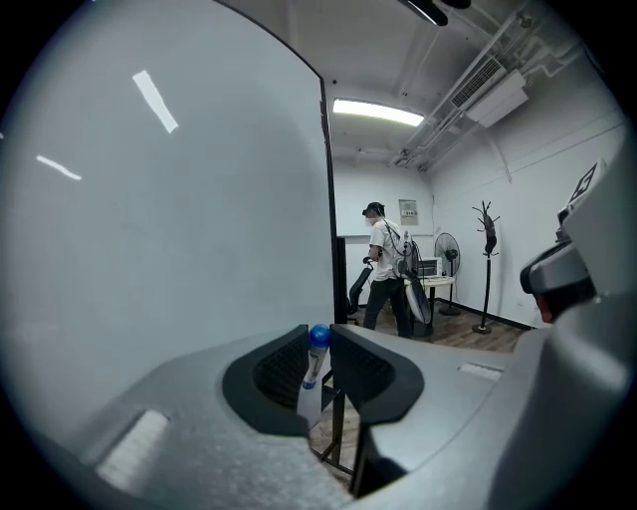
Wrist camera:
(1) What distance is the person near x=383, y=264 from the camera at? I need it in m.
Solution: 1.464 m
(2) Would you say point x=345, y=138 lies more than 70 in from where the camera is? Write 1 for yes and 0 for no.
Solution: 1
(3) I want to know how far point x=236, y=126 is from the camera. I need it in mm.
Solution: 152 mm
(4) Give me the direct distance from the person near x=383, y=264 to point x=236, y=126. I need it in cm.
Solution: 156.2 cm
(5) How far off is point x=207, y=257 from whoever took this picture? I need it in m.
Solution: 0.136 m
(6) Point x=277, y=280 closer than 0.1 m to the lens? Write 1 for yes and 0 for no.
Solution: 0
